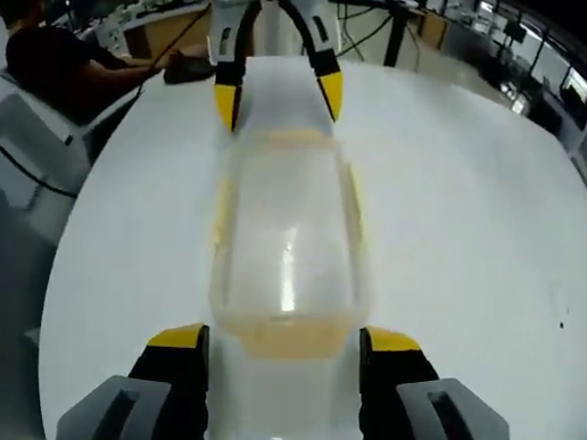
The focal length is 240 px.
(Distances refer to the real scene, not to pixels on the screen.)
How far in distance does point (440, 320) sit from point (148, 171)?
0.299 meters

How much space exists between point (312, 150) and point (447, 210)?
0.484 ft

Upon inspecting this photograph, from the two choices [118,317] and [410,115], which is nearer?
[118,317]

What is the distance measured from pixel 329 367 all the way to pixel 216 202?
0.153 meters

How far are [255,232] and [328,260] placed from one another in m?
0.058

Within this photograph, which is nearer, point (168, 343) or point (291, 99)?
point (168, 343)

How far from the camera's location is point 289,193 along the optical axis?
0.201 metres

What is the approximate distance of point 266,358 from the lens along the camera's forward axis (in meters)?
0.135

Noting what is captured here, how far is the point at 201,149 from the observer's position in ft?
0.750

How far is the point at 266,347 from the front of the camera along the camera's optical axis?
0.136m

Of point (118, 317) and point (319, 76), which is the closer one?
point (118, 317)

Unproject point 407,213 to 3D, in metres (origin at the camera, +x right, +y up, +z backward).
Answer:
(0.101, 0.006, -0.197)

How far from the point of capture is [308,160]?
22.2cm

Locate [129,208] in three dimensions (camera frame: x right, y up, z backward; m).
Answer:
(-0.154, 0.011, -0.189)

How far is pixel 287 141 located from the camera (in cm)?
23.6

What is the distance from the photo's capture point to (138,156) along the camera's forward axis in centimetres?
22.5

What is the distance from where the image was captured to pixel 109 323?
5.28 inches

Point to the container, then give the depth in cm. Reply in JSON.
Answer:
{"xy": [288, 243], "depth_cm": 17.8}
